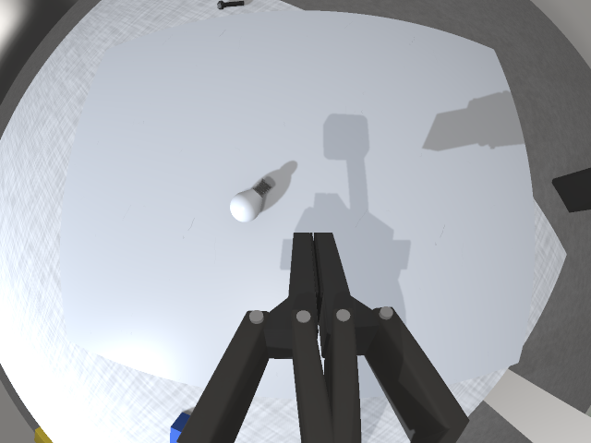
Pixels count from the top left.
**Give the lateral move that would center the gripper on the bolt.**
9.7 centimeters left

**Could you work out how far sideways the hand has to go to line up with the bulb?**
4.4 centimeters left

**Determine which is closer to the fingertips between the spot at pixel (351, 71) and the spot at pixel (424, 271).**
the spot at pixel (424, 271)

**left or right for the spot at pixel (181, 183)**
left

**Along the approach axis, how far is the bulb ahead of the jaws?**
7.5 centimeters

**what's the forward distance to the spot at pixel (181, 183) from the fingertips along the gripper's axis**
11.2 centimeters

